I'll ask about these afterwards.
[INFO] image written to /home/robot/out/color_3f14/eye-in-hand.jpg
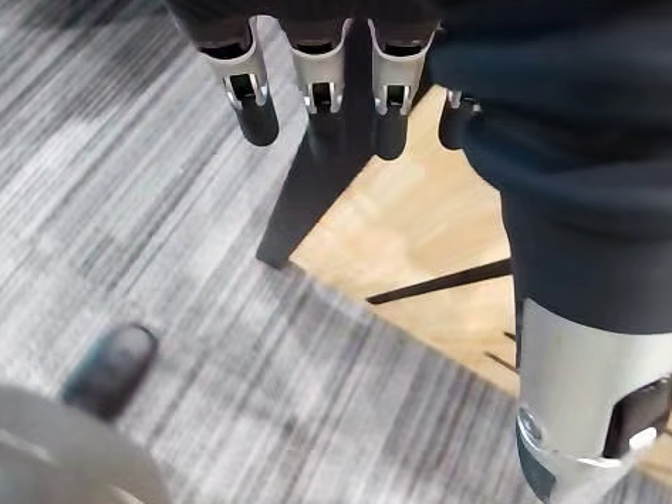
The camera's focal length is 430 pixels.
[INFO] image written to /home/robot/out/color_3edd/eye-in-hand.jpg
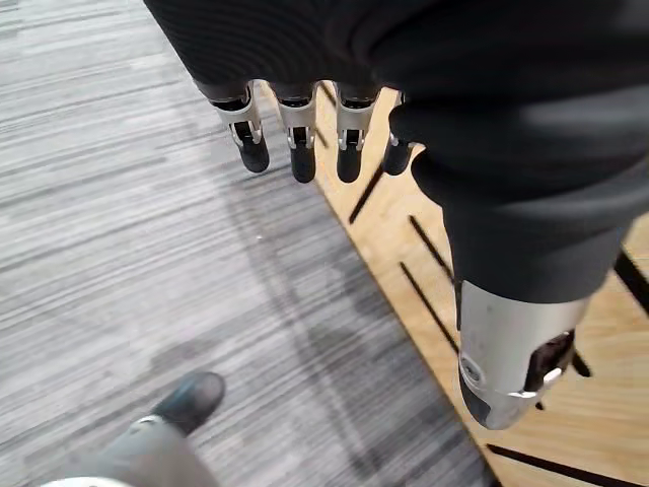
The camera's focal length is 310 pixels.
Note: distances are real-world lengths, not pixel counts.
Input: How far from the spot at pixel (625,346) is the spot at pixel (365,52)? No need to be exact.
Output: 19 centimeters
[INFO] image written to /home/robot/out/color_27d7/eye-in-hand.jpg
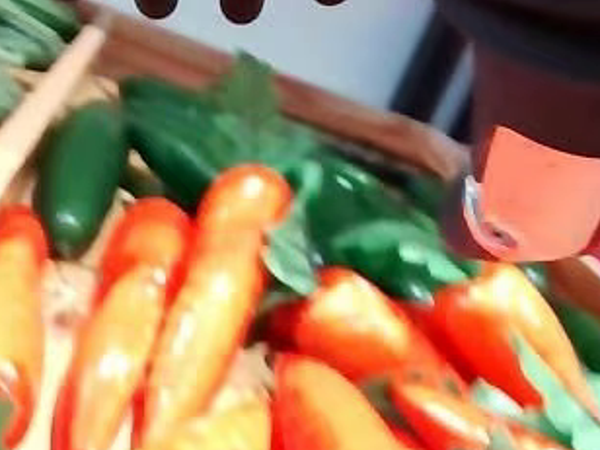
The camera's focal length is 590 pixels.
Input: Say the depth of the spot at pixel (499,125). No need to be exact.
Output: 10 centimeters
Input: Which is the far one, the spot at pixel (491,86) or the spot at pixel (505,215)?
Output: The spot at pixel (505,215)
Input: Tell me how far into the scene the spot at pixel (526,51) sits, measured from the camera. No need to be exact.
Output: 8 centimeters
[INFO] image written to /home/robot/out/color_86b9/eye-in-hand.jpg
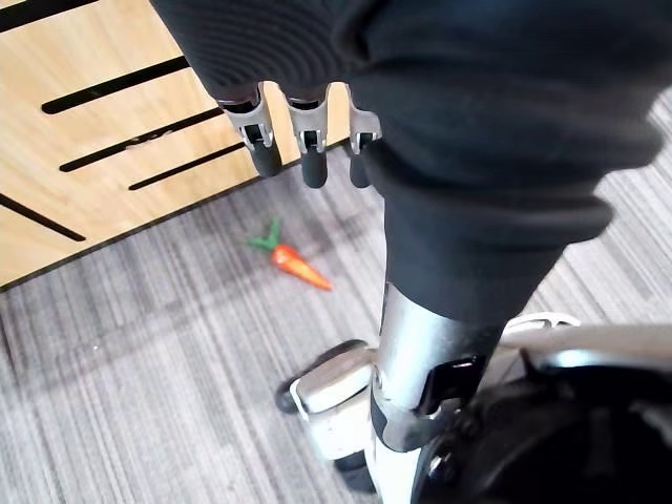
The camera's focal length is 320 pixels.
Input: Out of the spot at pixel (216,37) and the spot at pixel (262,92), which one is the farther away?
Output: The spot at pixel (262,92)
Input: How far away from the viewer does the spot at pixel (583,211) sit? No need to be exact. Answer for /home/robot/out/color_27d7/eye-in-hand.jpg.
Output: 10 centimeters
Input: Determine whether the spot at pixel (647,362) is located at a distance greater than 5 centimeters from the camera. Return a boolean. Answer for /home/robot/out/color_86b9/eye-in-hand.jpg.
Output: True
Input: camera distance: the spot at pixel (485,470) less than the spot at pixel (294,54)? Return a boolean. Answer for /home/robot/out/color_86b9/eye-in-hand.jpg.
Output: False
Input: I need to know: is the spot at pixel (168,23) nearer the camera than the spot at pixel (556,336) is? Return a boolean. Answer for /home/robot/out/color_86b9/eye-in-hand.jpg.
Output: True
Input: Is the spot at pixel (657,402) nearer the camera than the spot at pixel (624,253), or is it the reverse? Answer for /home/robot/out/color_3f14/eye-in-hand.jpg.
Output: The spot at pixel (624,253)
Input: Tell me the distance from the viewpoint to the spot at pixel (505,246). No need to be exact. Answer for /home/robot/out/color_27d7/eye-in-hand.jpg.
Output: 12 centimeters
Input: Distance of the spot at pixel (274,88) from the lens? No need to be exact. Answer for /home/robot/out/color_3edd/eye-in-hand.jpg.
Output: 11 centimeters
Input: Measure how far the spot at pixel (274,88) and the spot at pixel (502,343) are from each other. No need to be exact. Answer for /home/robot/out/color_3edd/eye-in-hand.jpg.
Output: 10 centimeters
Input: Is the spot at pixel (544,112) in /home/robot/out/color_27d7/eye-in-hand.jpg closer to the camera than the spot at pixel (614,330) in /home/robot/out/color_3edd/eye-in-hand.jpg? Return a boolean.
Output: True
